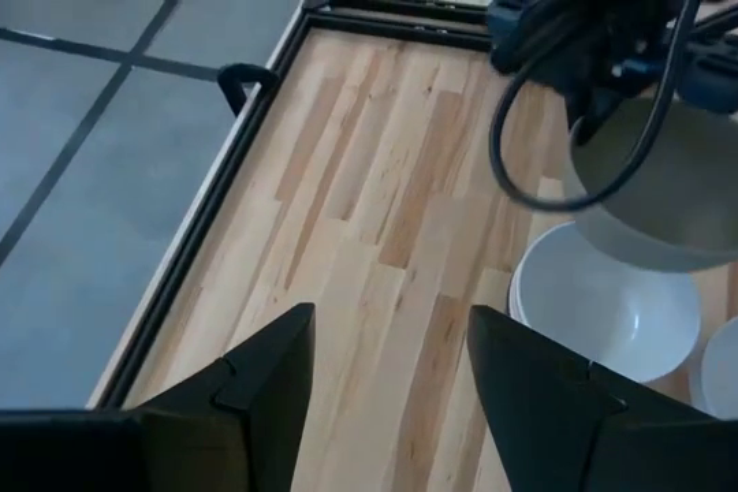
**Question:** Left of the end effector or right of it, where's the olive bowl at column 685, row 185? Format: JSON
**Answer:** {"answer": "right"}

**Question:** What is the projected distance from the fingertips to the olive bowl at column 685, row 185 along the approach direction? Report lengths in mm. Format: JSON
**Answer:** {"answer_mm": 241}

